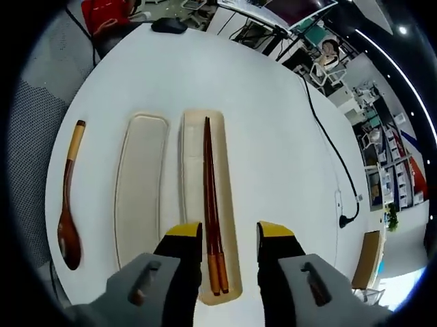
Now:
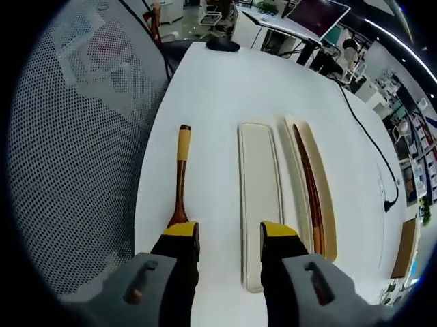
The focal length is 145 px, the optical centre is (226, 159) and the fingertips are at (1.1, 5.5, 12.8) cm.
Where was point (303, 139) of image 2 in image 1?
[212, 137]
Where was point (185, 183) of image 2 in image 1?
[71, 185]
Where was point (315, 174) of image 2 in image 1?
[218, 184]
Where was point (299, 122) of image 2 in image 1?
[213, 115]
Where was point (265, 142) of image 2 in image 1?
[156, 138]
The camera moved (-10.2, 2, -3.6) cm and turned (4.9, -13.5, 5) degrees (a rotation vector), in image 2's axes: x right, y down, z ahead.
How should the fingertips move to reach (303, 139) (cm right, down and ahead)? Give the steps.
Match in image 1: (212, 137)
Lens distortion: too large to triangulate
Estimated depth: about 22.0 cm
Right of the camera: about 13.1 cm
Down from the camera: about -3.3 cm
From the fingertips = (right, down, depth) - fingertips = (13.1, -3.3, 22.0) - (1.1, 5.5, 12.8) = (12.0, -8.8, 9.2) cm
Would the fingertips close on that exact spot? no
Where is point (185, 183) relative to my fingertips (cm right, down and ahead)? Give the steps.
Match in image 1: (71, 185)
Lens distortion: too large to triangulate
Estimated depth: about 16.5 cm
Right of the camera: about -4.8 cm
Down from the camera: about 2.8 cm
From the fingertips = (right, down, depth) - fingertips = (-4.8, 2.8, 16.5) - (1.1, 5.5, 12.8) = (-5.9, -2.7, 3.7) cm
Would the fingertips close on that exact spot? no
